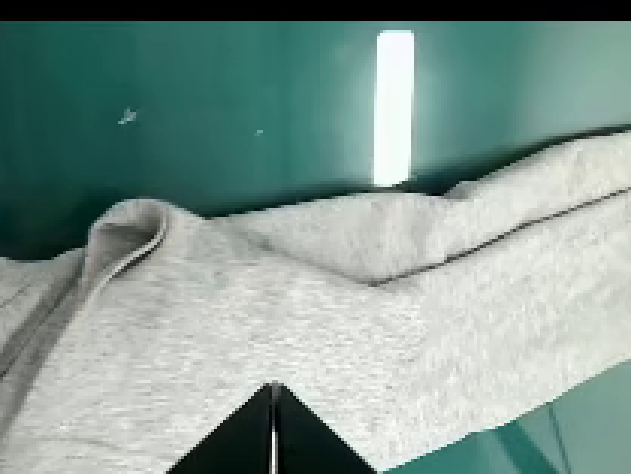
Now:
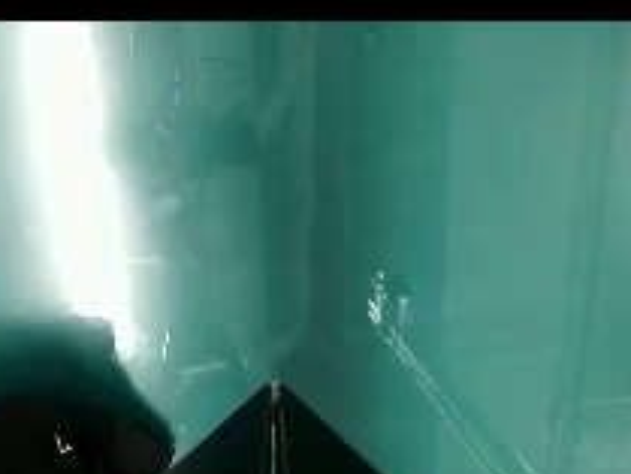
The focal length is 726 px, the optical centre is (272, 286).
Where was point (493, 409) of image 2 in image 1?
out of view
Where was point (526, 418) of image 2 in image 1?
out of view
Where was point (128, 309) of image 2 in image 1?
out of view
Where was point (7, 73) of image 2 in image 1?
out of view
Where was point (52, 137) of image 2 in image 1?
out of view
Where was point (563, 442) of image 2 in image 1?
out of view
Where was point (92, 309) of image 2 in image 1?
out of view
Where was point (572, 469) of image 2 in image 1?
out of view
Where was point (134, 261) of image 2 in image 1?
out of view
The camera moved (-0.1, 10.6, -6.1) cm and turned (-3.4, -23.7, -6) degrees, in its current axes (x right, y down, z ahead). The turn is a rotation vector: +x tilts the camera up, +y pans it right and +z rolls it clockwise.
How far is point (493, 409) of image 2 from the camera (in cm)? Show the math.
Match in image 1: out of view, so can't triangulate
Depth ≈ 41.3 cm
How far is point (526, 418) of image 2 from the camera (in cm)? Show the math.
Match in image 1: out of view, so can't triangulate
Depth ≈ 41.9 cm
